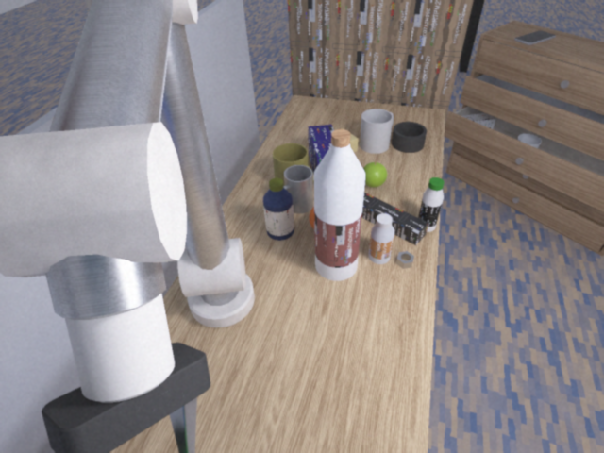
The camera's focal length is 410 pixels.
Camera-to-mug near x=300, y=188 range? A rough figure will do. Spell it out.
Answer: ninety-three centimetres
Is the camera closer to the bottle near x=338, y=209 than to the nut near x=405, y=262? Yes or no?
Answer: yes
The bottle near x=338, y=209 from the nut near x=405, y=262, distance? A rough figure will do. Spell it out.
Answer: twenty-three centimetres
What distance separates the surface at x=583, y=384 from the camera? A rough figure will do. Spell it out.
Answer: one hundred twenty-eight centimetres
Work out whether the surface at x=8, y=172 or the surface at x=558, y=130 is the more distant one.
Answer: the surface at x=558, y=130
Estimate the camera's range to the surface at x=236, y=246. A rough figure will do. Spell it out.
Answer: seventy centimetres
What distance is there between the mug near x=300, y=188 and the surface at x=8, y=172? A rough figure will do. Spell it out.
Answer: seventy-two centimetres
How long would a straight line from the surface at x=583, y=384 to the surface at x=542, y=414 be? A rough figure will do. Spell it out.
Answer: nineteen centimetres
